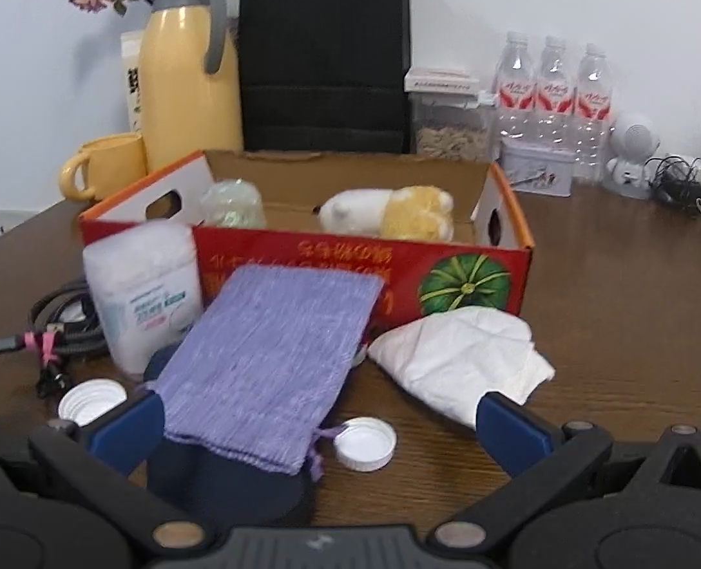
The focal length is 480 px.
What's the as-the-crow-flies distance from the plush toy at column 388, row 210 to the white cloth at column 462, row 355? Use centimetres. 17.8 centimetres.
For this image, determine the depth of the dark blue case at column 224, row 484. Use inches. 7.0 inches.
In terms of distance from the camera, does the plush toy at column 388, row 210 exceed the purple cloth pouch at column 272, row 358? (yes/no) Yes.
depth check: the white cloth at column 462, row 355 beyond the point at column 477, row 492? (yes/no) Yes.
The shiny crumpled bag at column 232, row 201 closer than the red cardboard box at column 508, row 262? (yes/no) No.
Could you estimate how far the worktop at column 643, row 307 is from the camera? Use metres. 0.360 metres.
